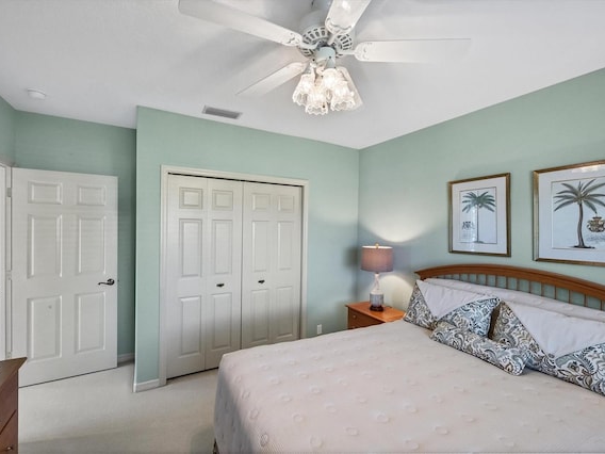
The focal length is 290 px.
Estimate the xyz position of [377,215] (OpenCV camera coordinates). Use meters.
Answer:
(0.90, -0.14, 3.52)

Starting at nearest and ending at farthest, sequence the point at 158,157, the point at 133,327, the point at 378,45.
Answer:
the point at 378,45, the point at 158,157, the point at 133,327

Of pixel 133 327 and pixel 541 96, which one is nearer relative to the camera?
pixel 541 96

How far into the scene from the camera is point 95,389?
256 cm

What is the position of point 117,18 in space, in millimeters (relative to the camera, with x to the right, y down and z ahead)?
(-932, -1049, 1463)

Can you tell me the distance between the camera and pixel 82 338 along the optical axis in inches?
111

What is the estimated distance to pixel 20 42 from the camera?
1.66 m

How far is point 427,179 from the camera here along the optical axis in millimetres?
2956

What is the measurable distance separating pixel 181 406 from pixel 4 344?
5.45 ft

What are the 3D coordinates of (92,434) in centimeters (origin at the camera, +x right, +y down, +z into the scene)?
(-146, 144, 202)

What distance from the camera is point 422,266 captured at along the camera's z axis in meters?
2.99

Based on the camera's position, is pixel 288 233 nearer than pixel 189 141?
No

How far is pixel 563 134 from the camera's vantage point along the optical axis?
203cm

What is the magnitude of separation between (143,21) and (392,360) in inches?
90.9

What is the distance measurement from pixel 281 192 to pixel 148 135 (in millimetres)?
1438

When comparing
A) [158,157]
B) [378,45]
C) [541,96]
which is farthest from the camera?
[158,157]

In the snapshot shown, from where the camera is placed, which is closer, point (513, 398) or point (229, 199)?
point (513, 398)

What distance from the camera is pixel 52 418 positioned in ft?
7.10

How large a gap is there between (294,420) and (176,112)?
263cm

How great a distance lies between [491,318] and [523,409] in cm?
87

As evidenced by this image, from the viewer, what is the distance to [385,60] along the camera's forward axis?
1.40 m

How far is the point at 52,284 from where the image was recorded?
106 inches

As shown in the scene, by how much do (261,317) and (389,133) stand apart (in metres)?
2.47
